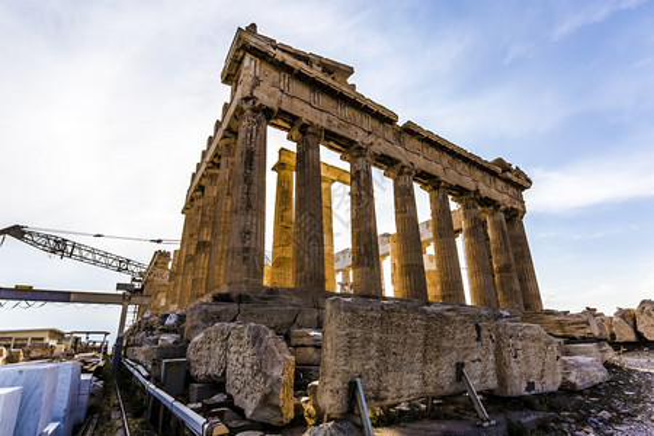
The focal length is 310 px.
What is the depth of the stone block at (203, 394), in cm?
401.6
